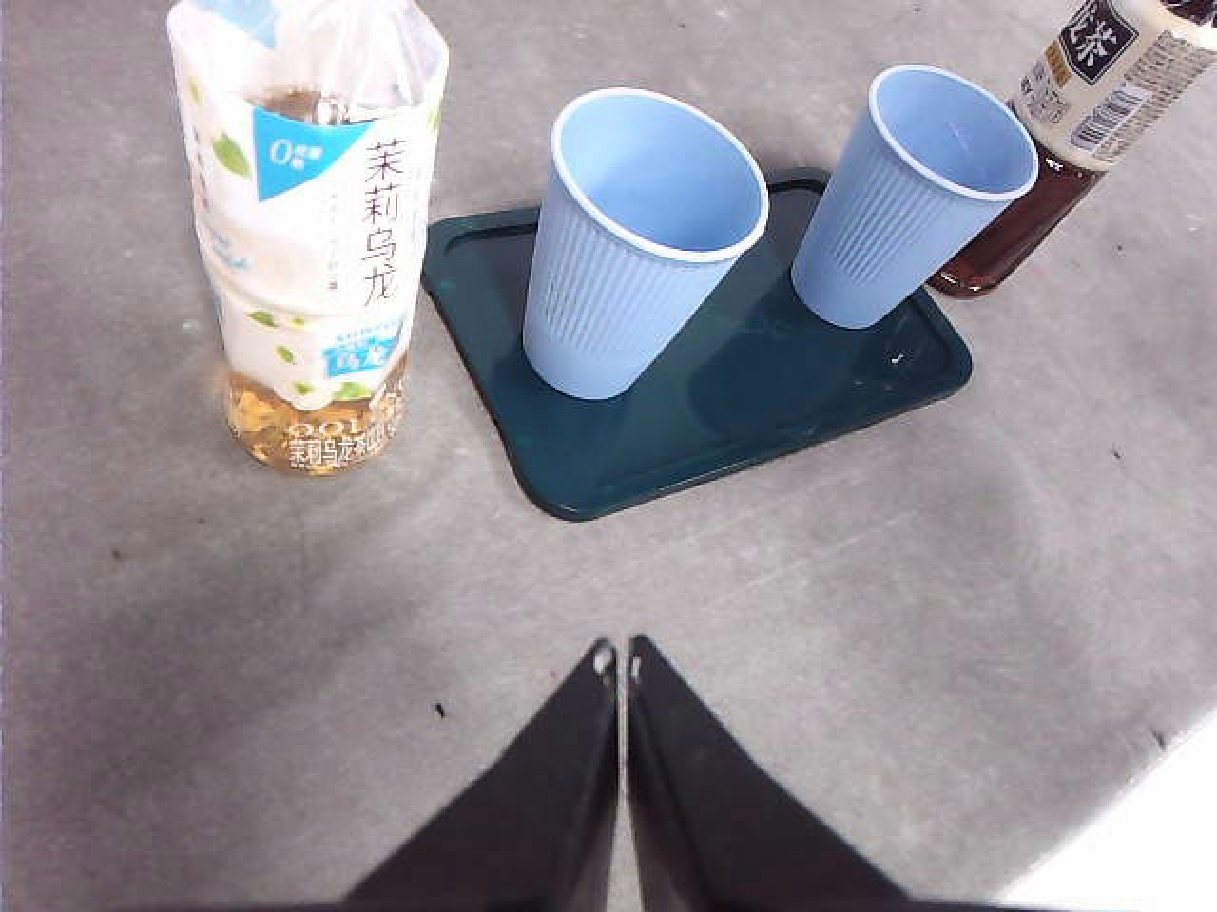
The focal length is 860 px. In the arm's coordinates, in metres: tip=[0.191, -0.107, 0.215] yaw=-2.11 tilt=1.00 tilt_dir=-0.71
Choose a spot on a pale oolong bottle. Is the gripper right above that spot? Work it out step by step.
Pale oolong bottle: pixel (312, 228)
Spot straight below the gripper: (473, 890)
Error right in the picture ≈ -0.069 m
Error up in the picture ≈ 0.125 m
Picture right, in the arm's axes = (cos(yaw), sin(yaw)) = (cos(-2.11), sin(-2.11)) = (-0.513, -0.858)
Picture up, in the arm's axes = (-sin(yaw), cos(yaw)) = (0.858, -0.513)
Move = error right × picture right + error up × picture up = -0.069 × (-0.513, -0.858) + 0.125 × (0.858, -0.513) = (0.143, -0.005) m
New position = tip + move = (0.191, -0.107) + (0.143, -0.005) = (0.334, -0.112) m
Length of the move = √(0.143² + (-0.005)²) = 0.143 m
Lined up (within 0.02 m)? 0.143 ≥ 0.02, so no
